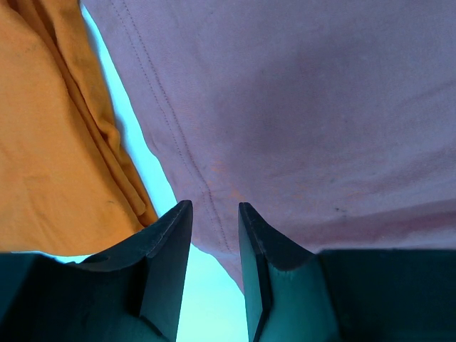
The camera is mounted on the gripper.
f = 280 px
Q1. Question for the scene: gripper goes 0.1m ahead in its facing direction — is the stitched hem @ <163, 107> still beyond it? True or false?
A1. false

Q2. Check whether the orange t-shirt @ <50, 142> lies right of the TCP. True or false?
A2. false

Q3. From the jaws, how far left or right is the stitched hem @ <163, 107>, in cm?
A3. 3.5cm to the left

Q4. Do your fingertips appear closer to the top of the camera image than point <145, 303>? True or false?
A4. true

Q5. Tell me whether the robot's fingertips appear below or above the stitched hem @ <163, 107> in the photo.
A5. below

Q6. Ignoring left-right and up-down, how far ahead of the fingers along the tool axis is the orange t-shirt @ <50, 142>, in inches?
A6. 2.2in

